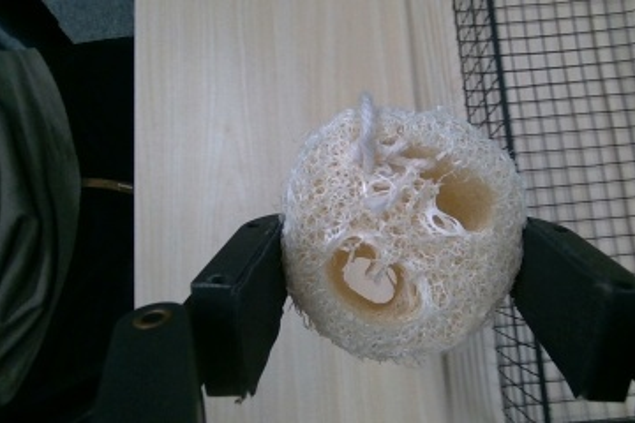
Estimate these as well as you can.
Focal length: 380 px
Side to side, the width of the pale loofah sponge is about 0.05m.
